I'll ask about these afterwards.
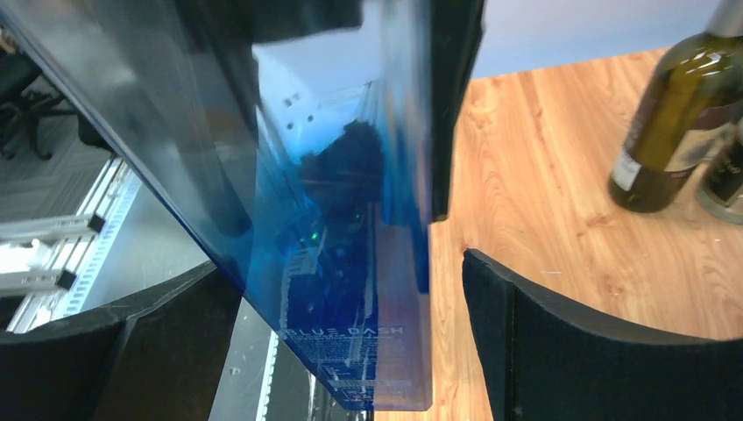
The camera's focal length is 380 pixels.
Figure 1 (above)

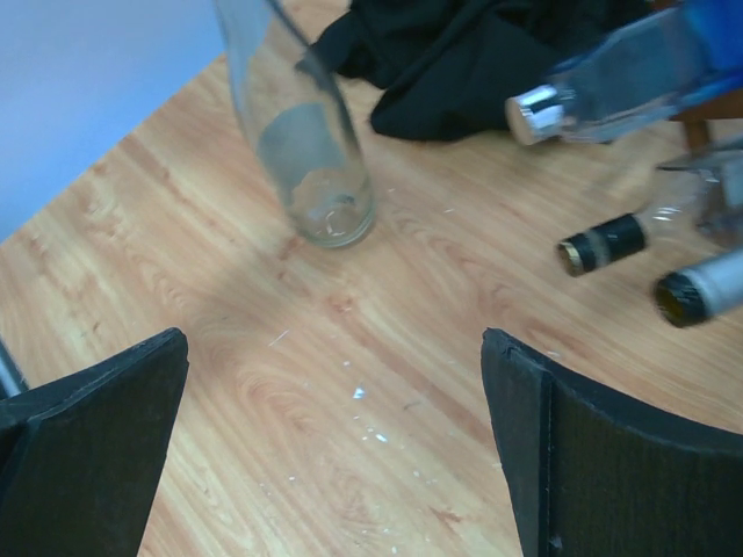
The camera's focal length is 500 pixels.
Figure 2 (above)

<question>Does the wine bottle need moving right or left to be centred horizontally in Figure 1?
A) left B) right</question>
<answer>A</answer>
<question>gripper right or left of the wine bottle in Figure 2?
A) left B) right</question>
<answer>A</answer>
